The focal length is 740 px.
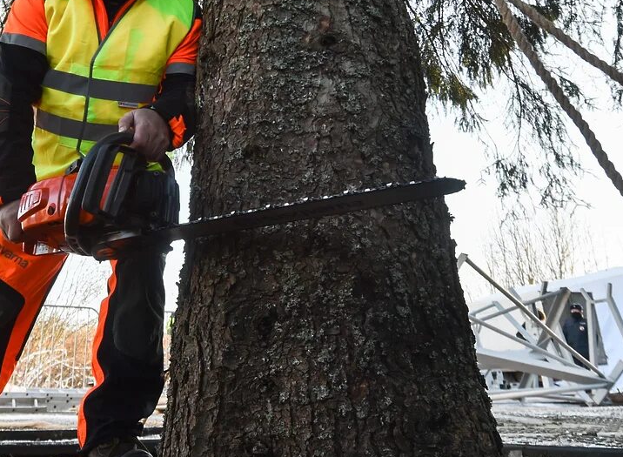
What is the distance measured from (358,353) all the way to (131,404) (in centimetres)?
85

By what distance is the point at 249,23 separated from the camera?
160cm

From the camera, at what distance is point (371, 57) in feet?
5.15

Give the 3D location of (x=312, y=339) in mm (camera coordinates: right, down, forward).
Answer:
(-1, 192, 1358)

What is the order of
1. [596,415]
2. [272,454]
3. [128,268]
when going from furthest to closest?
[596,415]
[128,268]
[272,454]

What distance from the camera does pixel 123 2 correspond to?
2009mm

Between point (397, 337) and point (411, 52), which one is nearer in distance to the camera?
point (397, 337)

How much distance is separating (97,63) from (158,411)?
5.12m

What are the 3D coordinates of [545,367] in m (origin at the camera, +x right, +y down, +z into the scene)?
(2.70, 1.58, 9.28)

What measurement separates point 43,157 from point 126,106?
0.27 metres

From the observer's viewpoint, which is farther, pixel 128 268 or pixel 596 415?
pixel 596 415

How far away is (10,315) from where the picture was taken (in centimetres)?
201

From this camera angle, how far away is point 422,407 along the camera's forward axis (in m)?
1.34

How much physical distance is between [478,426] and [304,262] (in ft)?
1.37

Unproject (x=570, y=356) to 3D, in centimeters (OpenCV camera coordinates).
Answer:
(334, 161, 1037)

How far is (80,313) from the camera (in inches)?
410

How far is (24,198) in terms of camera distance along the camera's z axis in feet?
5.58

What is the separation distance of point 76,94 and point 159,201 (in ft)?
1.65

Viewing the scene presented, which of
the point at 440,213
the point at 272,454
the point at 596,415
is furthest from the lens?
the point at 596,415

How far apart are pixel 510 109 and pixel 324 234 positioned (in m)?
3.53

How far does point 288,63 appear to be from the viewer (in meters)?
1.54

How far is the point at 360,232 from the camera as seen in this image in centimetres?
141

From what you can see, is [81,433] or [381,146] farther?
[81,433]
